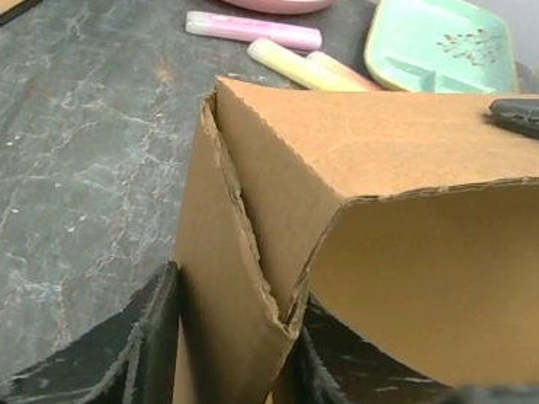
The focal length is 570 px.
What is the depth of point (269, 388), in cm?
9.8
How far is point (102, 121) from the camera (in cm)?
38.1
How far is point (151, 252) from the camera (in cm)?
31.6
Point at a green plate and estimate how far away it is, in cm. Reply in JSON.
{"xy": [433, 42], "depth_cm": 55.1}
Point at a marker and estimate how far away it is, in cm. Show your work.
Position in the image: (201, 22)
Edges: (187, 20), (322, 41)
Span in pixels = sqrt((322 - 187)**2 + (41 - 20)**2) = 137 px
Physical span ~ 11.6 cm
Depth = focal length * physical span / span in pixels = 570 * 11.6 / 137 = 48.3 cm
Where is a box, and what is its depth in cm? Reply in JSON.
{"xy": [430, 228], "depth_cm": 19.5}
